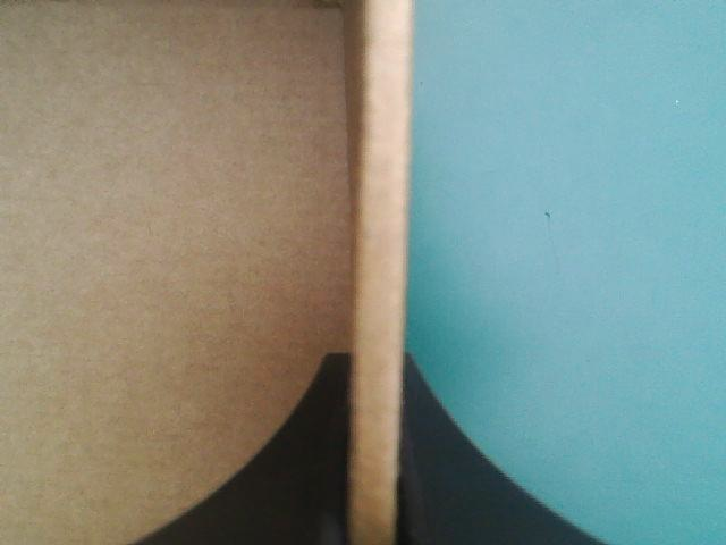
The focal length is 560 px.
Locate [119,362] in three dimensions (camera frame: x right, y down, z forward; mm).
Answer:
(-59, 29, 138)

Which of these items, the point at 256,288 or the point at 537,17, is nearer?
the point at 256,288

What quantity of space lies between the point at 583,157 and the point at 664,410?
102 mm

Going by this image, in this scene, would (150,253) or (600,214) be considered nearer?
(150,253)

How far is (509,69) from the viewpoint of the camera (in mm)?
223

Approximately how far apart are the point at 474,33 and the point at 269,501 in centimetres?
20.2

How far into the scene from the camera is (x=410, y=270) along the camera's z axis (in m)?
0.23

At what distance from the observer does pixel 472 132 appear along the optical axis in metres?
0.22

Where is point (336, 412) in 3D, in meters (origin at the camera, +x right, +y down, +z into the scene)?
(-0.004, 0.027, 0.092)

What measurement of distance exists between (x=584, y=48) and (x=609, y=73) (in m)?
0.01

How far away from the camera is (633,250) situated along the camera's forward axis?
0.22 m

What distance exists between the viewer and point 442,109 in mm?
225

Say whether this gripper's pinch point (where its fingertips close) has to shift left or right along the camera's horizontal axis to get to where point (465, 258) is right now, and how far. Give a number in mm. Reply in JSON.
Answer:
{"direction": "right", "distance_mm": 40}

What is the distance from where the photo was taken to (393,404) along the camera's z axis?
0.228 ft

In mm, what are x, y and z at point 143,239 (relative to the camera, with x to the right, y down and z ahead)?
(-51, -2, 132)

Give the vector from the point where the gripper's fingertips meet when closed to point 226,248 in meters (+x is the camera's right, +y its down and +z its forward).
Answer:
(-0.034, -0.032, 0.013)

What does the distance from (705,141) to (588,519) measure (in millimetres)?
152

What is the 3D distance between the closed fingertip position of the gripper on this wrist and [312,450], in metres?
0.04

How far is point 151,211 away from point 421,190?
4.73 inches

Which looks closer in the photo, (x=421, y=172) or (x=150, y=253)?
(x=150, y=253)

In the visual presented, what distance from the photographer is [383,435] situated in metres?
0.07

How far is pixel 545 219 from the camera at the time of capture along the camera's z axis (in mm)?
221

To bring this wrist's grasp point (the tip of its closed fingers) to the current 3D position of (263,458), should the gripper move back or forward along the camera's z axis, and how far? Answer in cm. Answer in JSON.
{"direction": "back", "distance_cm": 4.3}

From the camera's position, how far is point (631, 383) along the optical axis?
0.22 m

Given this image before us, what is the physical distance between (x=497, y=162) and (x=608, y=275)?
2.41 inches
